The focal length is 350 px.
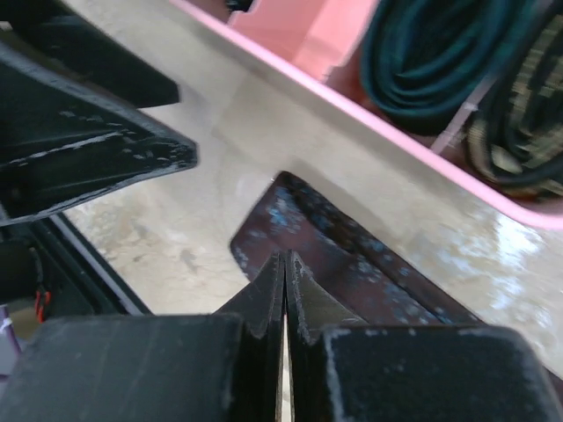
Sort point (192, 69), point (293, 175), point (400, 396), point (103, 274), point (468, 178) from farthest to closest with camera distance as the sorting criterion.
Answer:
point (103, 274)
point (192, 69)
point (293, 175)
point (468, 178)
point (400, 396)

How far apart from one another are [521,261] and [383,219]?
83 mm

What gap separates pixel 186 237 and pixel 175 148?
0.154 m

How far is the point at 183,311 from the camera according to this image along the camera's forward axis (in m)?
0.306

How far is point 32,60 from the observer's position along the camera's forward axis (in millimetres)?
113

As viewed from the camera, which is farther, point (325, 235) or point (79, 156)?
point (325, 235)

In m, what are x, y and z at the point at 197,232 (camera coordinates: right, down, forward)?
(-0.077, 0.014, 0.291)

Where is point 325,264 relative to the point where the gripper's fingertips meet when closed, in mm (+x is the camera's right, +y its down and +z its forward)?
(22, 9, 44)

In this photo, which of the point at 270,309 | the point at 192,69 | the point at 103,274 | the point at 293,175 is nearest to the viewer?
the point at 270,309

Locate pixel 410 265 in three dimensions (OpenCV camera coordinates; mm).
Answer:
(79, 32, 225)

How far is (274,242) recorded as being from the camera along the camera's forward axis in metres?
0.204

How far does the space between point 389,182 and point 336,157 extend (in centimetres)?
3.9

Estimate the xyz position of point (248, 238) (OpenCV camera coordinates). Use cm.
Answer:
(-2.5, 1.4, 21.4)

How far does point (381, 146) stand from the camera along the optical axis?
22.5 cm

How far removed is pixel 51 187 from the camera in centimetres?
14.1

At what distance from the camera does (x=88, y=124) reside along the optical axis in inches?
5.28

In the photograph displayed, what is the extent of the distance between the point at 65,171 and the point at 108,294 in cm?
24.0

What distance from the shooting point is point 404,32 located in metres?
0.151

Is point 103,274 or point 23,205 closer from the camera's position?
point 23,205

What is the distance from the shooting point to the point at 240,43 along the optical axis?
0.544 ft

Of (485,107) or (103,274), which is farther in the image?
(103,274)

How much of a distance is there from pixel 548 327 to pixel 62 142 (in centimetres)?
26.4

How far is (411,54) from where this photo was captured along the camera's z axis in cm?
15.3

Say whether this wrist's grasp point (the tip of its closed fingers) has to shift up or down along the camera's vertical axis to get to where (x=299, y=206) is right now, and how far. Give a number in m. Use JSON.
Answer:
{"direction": "up", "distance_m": 0.024}

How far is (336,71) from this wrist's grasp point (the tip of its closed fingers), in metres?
0.091

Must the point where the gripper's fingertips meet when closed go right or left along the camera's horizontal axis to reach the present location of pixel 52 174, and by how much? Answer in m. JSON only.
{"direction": "left", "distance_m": 0.095}
